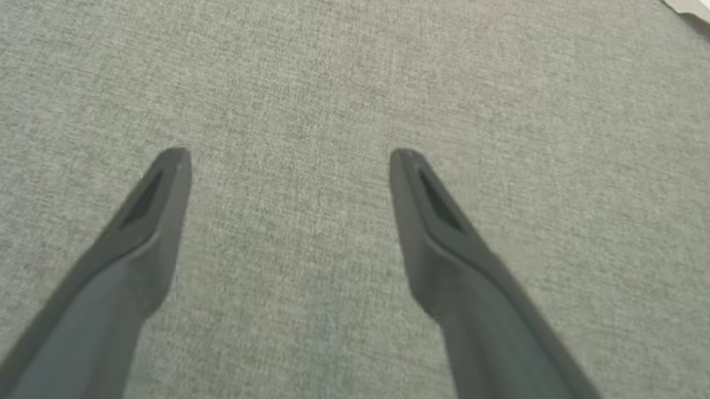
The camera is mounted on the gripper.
Judging by eye, point (26, 84) is 13.2 cm from the camera.
The range from the camera to point (231, 91) is 15.4 cm.
The z-distance from the camera to point (120, 279) is 7.2 cm.
Depth-wise, of point (598, 141) and point (70, 98), the nearer is point (70, 98).
Point (648, 277) lies at roughly 17.4 cm from the camera.
The distance from the camera to point (358, 371) is 13.4 cm.
